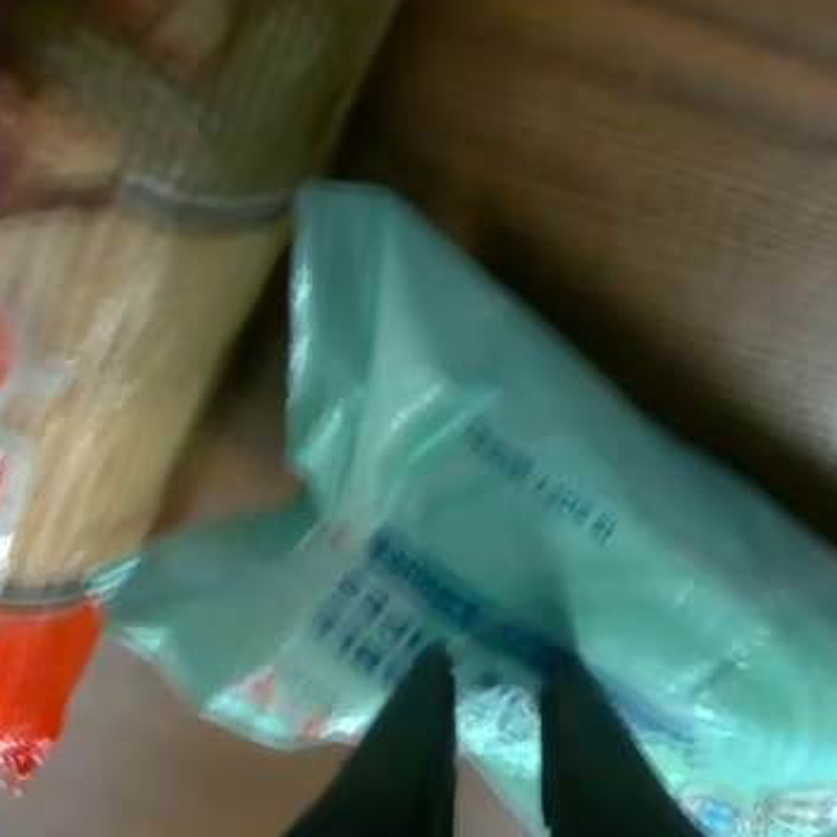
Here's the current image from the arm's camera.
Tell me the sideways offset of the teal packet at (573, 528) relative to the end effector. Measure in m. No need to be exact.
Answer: 0.01 right
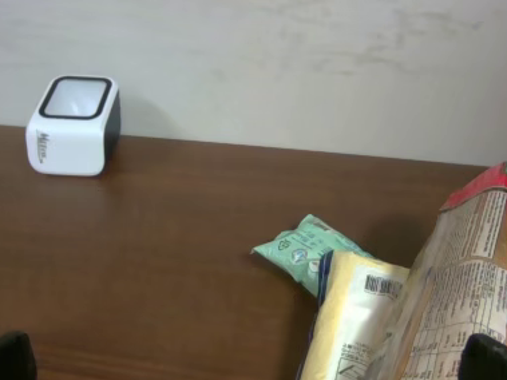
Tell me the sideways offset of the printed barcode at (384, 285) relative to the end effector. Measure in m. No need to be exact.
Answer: 0.10 right
